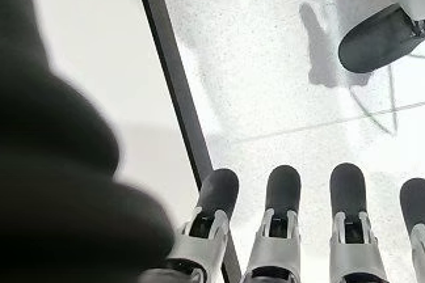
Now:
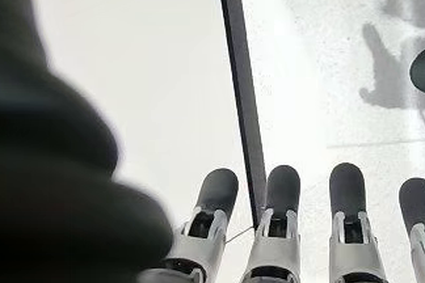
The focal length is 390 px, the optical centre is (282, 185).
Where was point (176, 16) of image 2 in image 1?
[98, 19]
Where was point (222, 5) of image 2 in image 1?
out of view
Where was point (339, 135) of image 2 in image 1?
[279, 122]
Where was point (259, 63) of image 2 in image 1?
[190, 58]
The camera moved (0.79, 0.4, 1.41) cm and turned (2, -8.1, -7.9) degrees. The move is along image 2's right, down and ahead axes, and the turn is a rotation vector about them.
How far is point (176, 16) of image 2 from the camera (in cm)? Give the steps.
In image 1: (98, 19)
Lens distortion: small
Without the rotation = (98, 19) rotated by (-2, 8.1, 7.9) degrees = (185, 24)
Disparity in x = 185 - 176 = 9 px, too small to triangulate
Depth ≈ 44.7 cm
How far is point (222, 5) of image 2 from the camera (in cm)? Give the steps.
In image 1: out of view, so can't triangulate
Depth ≈ 51.8 cm
